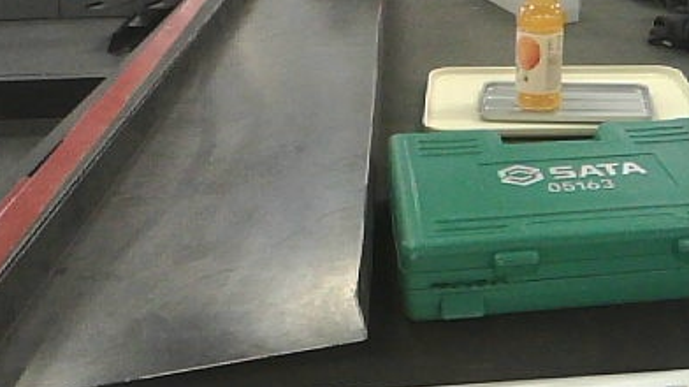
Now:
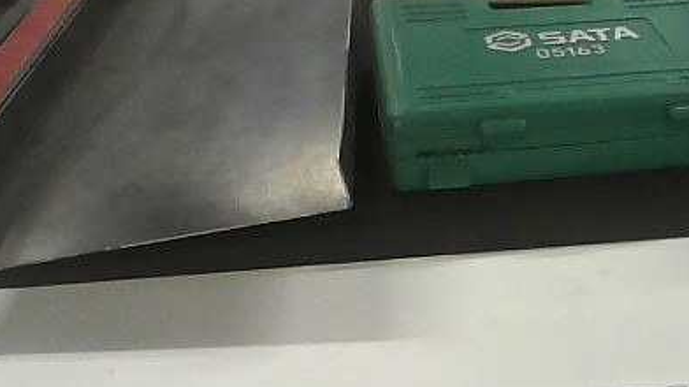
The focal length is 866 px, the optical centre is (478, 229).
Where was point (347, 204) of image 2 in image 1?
[362, 336]
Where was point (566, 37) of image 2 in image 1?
[576, 172]
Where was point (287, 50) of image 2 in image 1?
[308, 182]
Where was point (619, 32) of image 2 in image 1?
[627, 167]
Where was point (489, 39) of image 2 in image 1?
[502, 173]
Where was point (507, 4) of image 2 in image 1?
[519, 137]
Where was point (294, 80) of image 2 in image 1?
[314, 211]
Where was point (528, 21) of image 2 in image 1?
[539, 156]
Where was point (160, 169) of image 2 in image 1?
[182, 299]
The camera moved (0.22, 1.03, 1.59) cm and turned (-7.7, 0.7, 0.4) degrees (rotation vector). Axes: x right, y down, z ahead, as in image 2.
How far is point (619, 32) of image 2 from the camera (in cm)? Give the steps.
In image 1: (627, 167)
Lens distortion: small
With the camera's turn undone = (627, 167) rotated by (7.7, -0.7, -0.4) degrees = (618, 47)
Shift in y = 47 - 32 = 15 px
Pixels from centre = 47 - 229 = -182 px
Depth = (focal length · move down - pixels from centre · move ahead) / shift = (866 · 1.03 - (-182) · 1.59) / 15 = (891.98 - (-289.38)) / 15 = 1181.36 / 15 = 78.8 cm
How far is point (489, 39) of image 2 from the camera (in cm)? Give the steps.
In image 1: (502, 173)
Lens distortion: small
With the camera's turn undone = (502, 173) rotated by (7.7, -0.7, -0.4) degrees = (491, 54)
Shift in y = 54 - 39 = 15 px
Pixels from centre = 54 - 229 = -175 px
Depth = (focal length · move down - pixels from centre · move ahead) / shift = (866 · 1.03 - (-175) · 1.59) / 15 = (891.98 - (-278.25)) / 15 = 1170.23 / 15 = 78.0 cm
